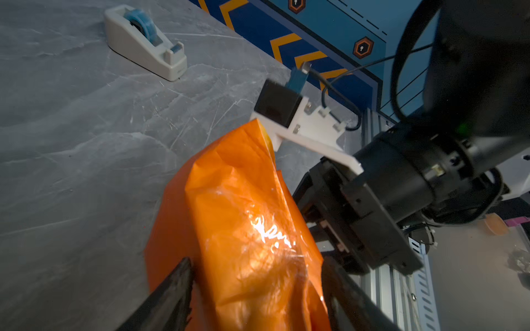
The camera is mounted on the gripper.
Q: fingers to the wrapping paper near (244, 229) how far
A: 2.1cm
